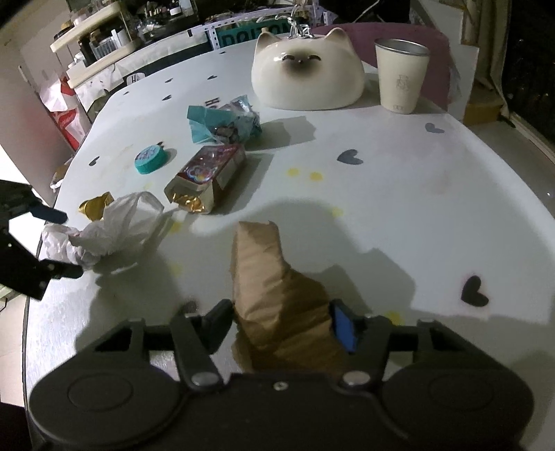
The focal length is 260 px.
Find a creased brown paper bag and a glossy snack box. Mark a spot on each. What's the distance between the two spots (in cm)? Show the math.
Creased brown paper bag: at (274, 288), depth: about 11.4 cm
Glossy snack box: at (207, 177), depth: about 24.9 cm
Gap across the image: about 11.2 cm
Depth gap = 24.9 - 11.4 = 13.5 cm
Straight-line distance = sqrt(gap across the image^2 + depth gap^2) = sqrt(11.2^2 + 13.5^2) = 17.5 cm
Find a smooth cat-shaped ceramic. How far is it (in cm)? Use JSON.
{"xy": [306, 73], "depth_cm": 29.3}
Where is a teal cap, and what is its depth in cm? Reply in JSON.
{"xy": [151, 159], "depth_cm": 30.9}
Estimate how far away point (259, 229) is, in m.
0.14
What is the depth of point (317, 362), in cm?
11.4
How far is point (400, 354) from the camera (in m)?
0.14
